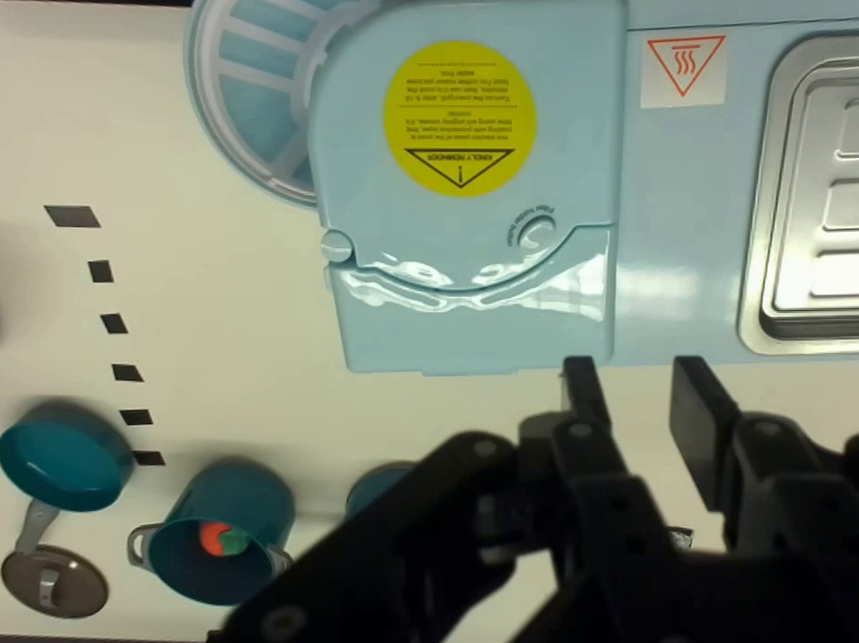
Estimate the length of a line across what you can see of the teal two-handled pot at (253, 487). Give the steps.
True size ≈ 15.0 cm
Edge pixels: (171, 588), (281, 479)
Apparent size = √((281 − 171)² + (588 − 479)²) = 155 px
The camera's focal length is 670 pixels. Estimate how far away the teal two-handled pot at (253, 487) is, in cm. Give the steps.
Distance from the camera = focal length × true size ÷ apparent size = 670 × 15.0 ÷ 155 = 64.8 cm
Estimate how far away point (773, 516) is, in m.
0.10
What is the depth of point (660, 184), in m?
0.30
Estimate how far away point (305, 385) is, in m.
0.63
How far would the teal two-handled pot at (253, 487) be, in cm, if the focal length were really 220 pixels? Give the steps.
Distance from the camera = focal length × true size ÷ apparent size = 220 × 15.0 ÷ 155 = 21.3 cm
